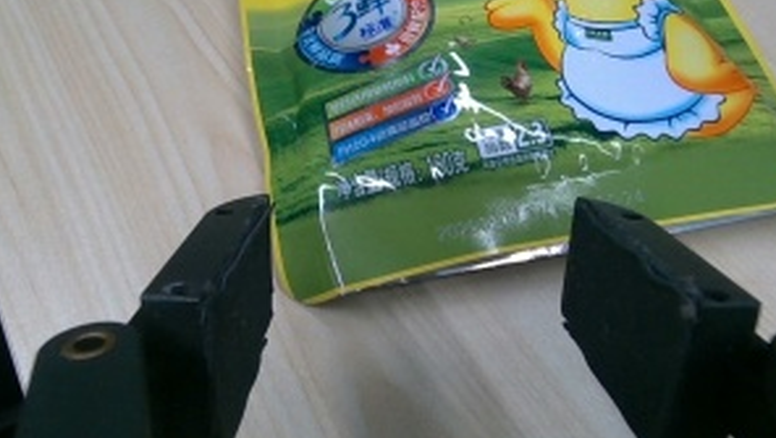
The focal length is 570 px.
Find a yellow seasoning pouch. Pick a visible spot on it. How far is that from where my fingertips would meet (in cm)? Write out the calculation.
Where the fingertips would meet: pixel (408, 227), depth ≈ 11.2 cm
Yellow seasoning pouch: pixel (504, 64), depth ≈ 15.2 cm
Ahead = object depth − fingertip depth = 15.2 − 11.2 = 4.0 cm
Right of the fingertips ≈ 2.9 cm
Down from the fingertips ≈ -4.1 cm
Distance = √(ahead² + right² + down²) = √(4.0² + 2.9² + (-4.1)²) = 6.4 cm
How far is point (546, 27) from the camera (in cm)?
15.8
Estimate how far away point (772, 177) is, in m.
0.14
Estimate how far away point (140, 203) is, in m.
0.16
